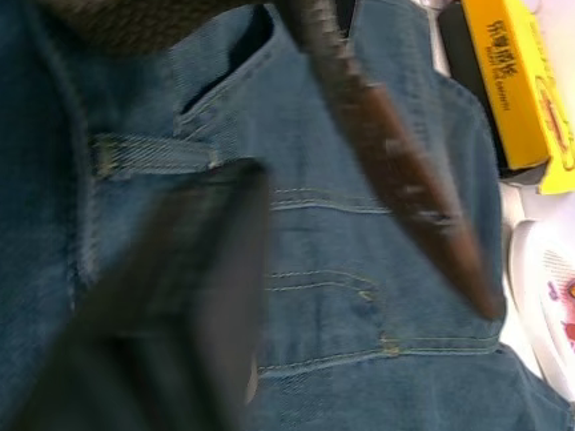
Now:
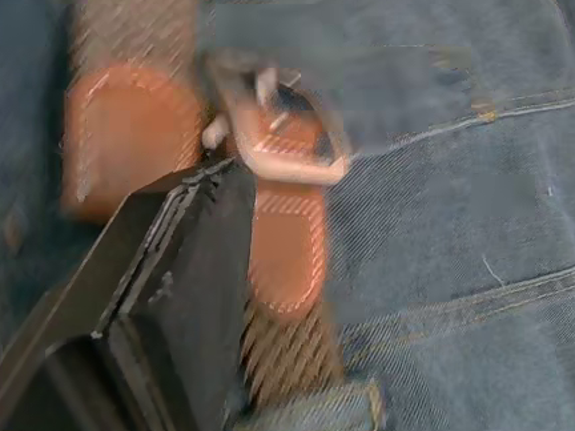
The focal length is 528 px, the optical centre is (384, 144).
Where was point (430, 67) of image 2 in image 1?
[351, 295]
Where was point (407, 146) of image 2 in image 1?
[314, 374]
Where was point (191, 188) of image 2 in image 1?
on the gripper
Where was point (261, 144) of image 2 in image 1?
hidden
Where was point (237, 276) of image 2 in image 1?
on the gripper
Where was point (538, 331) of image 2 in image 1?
out of view
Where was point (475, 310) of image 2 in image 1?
out of view
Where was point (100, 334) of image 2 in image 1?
on the gripper
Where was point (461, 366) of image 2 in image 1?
out of view
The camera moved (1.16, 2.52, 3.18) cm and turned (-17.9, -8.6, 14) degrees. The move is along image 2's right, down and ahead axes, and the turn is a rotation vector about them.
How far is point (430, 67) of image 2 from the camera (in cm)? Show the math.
Match in image 1: (351, 295)
Lens distortion: small
Without the rotation = (351, 295) rotated by (17.9, 8.6, -14) degrees = (447, 122)
Shift in y = 122 − 67 = 55 px
Pixels from centre = 122 − 144 = -22 px
Depth = (focal length × move down − pixels from centre × move ahead) ÷ shift = (528 × 2.52 − (-22) × 3.18) ÷ 55 = (1330.56 − (-69.96)) ÷ 55 = 1400.52 ÷ 55 = 25.5 cm
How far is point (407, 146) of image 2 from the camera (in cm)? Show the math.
Match in image 1: (314, 374)
Lens distortion: small
Without the rotation = (314, 374) rotated by (17.9, 8.6, -14) degrees = (430, 197)
Shift in y = 197 − 146 = 51 px
Pixels from centre = 197 − 144 = 53 px
Depth = (focal length × move down − pixels from centre × move ahead) ÷ shift = (528 × 2.52 − 53 × 3.18) ÷ 51 = (1330.56 − 168.54) ÷ 51 = 1162.02 ÷ 51 = 22.8 cm
